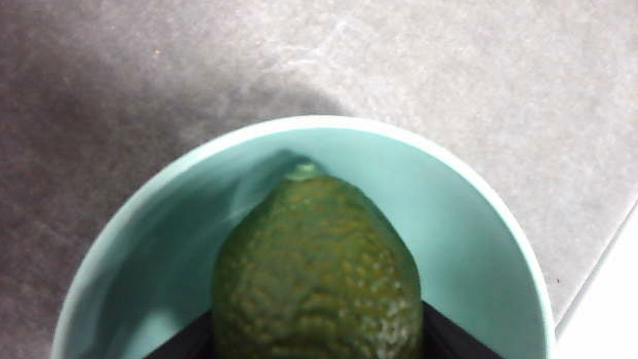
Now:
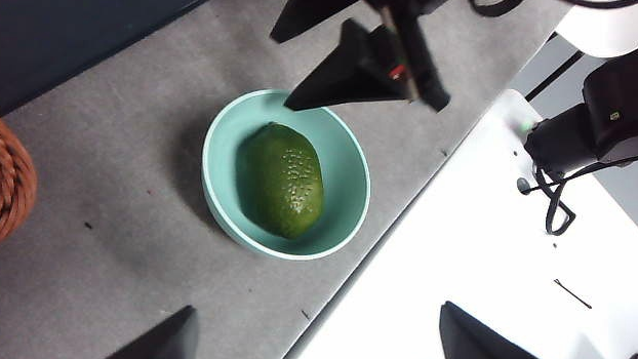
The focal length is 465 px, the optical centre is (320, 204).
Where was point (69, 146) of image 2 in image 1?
out of view
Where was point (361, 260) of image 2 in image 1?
out of view
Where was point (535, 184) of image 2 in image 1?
out of view
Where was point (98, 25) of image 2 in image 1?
out of view
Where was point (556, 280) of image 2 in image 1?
out of view
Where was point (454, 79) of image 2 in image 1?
out of view
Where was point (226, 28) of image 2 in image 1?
out of view
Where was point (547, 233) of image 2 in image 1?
out of view
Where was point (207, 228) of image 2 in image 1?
out of view
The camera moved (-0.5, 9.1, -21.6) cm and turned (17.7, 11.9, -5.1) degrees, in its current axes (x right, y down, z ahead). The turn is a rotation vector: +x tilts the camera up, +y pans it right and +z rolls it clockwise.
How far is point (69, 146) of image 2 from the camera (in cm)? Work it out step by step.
Match in image 1: out of view, so can't triangulate
Estimated depth ≈ 30.3 cm
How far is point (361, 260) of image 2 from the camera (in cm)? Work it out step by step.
Match in image 1: out of view, so can't triangulate
Estimated depth ≈ 38.0 cm
